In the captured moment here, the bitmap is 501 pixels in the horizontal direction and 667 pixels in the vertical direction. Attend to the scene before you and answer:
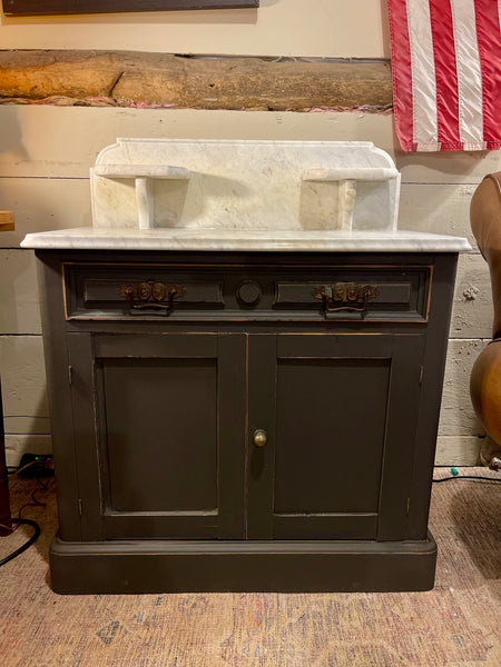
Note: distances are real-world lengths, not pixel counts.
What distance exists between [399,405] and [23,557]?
119 centimetres

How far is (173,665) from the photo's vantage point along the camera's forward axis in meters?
1.10

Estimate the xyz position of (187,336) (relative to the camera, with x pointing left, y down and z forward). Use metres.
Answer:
(0.16, 0.01, 1.18)

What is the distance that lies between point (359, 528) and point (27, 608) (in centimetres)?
90

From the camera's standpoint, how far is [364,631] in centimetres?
120

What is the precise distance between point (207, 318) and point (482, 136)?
3.92 ft

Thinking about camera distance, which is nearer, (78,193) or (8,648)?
(8,648)

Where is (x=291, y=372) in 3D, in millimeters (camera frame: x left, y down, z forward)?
(-104, 101, 1215)

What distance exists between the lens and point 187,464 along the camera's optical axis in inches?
49.6

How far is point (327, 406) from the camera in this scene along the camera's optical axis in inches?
48.6

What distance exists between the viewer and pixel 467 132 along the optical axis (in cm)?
163

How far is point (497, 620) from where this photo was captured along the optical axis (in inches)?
48.5

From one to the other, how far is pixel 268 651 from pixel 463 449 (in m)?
1.16

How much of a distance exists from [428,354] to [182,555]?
840mm

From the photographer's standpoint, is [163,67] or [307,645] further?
[163,67]

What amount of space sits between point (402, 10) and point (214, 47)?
0.62m

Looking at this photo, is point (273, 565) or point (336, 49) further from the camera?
point (336, 49)

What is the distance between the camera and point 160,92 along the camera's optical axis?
1596 millimetres

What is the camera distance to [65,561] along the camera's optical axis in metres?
1.28

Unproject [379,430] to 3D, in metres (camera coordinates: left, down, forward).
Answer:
(-0.34, 0.26, 1.25)

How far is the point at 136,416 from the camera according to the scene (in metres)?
1.23
